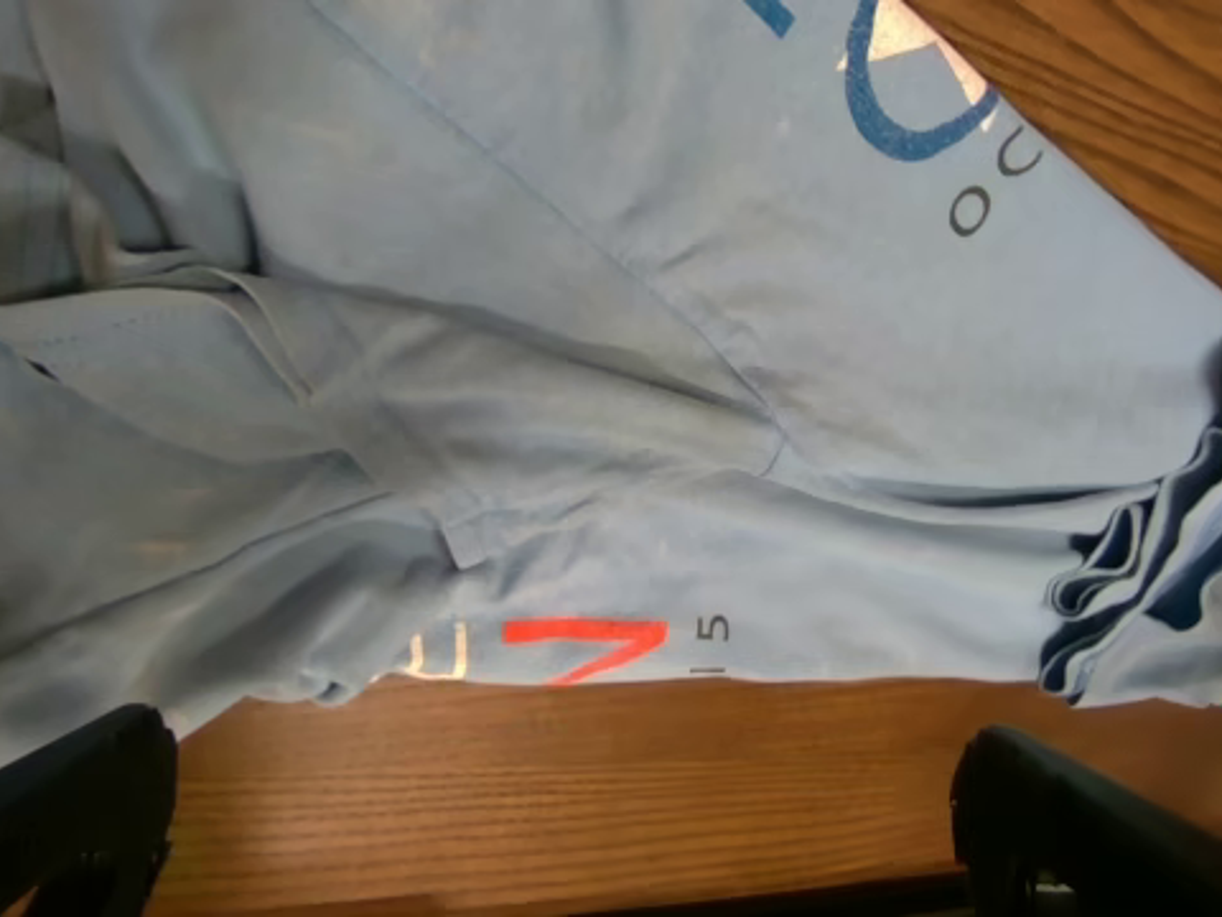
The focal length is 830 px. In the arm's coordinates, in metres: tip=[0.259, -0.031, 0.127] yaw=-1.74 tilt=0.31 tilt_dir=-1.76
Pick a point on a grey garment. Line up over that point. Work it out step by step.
Grey garment: pixel (360, 340)
Going straight down, the gripper lands at: (414, 386)
Error right in the image ~ -0.011 m
Error up in the image ~ 0.013 m
Image right, in the arm's axes = (cos(yaw), sin(yaw)) = (cos(-1.74), sin(-1.74)) = (-0.168, -0.986)
Image up, in the arm's axes = (-sin(yaw), cos(yaw)) = (0.986, -0.168)
Move = error right * image right + error up * image up = -0.011 * (-0.168, -0.986) + 0.013 * (0.986, -0.168) = (0.015, 0.009) m
Target = tip + move = (0.259, -0.031) + (0.015, 0.009) = (0.274, -0.022) m
Length of the move = sqrt(0.015**2 + 0.009**2) = 0.017 m
Lined up before the move (within 0.02 m)? 0.017 < 0.02, so yes
